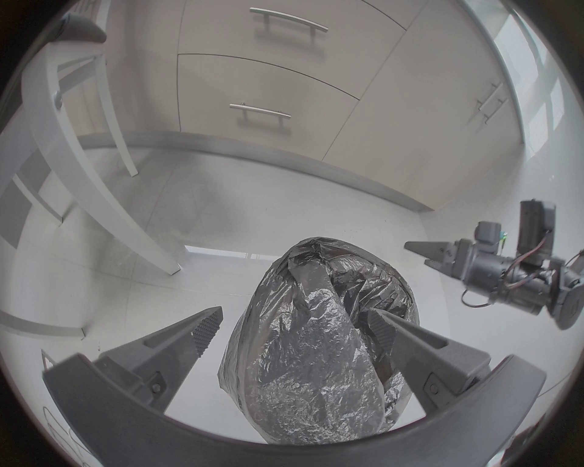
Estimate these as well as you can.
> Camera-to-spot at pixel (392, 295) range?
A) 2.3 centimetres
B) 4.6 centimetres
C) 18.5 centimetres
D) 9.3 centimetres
C
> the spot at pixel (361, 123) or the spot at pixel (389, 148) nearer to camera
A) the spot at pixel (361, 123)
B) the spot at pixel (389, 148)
A
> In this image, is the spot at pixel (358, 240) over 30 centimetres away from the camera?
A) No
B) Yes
B
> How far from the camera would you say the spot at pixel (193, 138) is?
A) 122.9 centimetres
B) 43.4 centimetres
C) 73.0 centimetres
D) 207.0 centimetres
B
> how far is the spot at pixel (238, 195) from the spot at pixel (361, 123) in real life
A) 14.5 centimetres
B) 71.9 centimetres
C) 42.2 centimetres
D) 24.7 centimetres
C
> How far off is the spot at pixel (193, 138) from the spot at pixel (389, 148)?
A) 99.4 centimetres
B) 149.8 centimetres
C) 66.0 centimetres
C
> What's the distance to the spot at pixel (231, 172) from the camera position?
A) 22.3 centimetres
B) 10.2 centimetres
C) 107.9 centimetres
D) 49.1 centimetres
D
